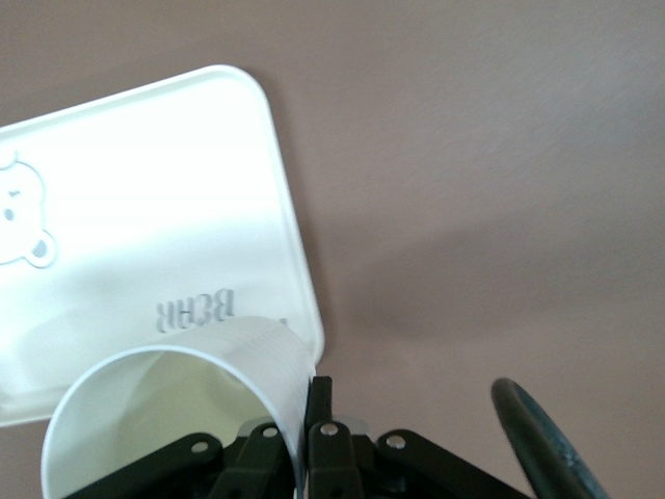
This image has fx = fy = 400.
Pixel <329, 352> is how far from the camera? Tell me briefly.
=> From the lens, pixel <329, 352> is about 290 millimeters away.
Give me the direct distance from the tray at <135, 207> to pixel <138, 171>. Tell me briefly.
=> The direct distance between the tray at <135, 207> and pixel <138, 171> works out to 26 millimeters.
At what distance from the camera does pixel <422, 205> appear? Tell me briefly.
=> Along the camera's viewing axis, pixel <422, 205> is 266 millimeters out.
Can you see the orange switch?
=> no
